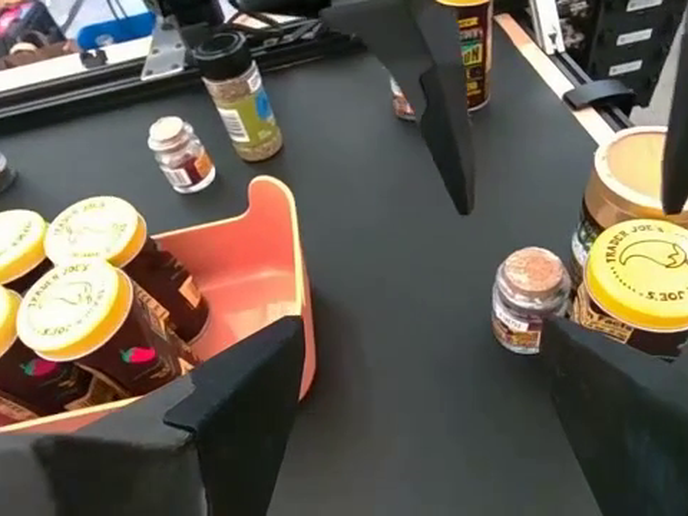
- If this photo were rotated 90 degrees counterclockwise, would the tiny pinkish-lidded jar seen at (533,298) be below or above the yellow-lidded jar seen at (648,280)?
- Below
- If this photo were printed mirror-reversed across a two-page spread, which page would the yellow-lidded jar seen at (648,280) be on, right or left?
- Left
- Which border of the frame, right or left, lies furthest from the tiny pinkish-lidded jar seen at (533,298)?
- Left
